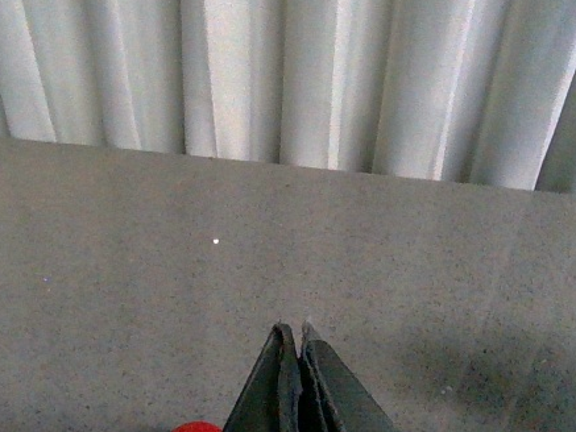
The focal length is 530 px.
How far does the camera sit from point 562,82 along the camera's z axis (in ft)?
2.015

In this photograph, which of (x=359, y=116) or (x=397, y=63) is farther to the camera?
(x=359, y=116)

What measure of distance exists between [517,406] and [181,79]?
54.2 cm

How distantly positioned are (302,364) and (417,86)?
0.607 metres

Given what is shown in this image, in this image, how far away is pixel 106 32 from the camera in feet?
2.151

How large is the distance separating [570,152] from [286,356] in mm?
702

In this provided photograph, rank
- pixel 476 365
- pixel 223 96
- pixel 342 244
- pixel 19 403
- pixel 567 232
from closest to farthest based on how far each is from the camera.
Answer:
pixel 19 403 < pixel 476 365 < pixel 342 244 < pixel 567 232 < pixel 223 96

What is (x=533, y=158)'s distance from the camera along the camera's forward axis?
0.674 meters

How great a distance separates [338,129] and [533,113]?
9.07 inches

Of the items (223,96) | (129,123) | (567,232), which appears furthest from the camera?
(129,123)

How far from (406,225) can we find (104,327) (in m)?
0.354

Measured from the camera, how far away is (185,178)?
70.7 centimetres

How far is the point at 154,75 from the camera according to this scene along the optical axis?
70.1 centimetres

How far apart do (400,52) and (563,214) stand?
280mm

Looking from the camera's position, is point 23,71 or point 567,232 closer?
point 567,232

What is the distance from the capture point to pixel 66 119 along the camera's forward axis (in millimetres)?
751

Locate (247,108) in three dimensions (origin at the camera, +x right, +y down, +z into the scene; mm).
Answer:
(-56, -144, 709)

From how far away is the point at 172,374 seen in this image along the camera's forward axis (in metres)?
0.398

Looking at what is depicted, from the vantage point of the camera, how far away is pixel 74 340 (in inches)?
16.72

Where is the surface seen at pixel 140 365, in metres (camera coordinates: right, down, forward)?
(-0.117, 0.119, 0.406)

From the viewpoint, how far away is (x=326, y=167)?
2.428 feet

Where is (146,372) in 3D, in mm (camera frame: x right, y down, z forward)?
(-110, 122, 399)

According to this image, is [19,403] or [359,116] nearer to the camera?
[19,403]
